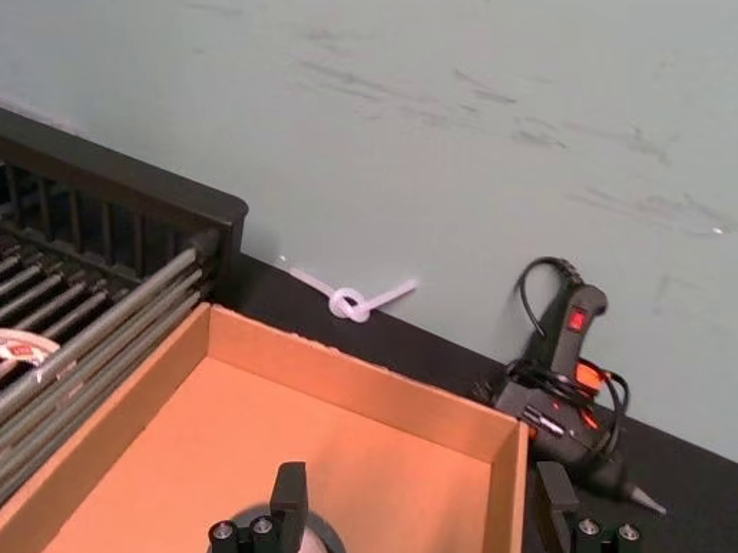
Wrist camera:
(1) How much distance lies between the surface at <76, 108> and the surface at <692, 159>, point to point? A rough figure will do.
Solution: 43 cm
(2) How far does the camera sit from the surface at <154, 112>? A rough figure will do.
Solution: 43 cm
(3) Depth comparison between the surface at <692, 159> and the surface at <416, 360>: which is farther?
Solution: the surface at <416, 360>
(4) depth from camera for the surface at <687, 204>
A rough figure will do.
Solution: 31 cm
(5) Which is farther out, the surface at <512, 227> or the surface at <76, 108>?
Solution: the surface at <76, 108>
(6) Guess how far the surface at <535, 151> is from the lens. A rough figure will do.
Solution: 33 cm
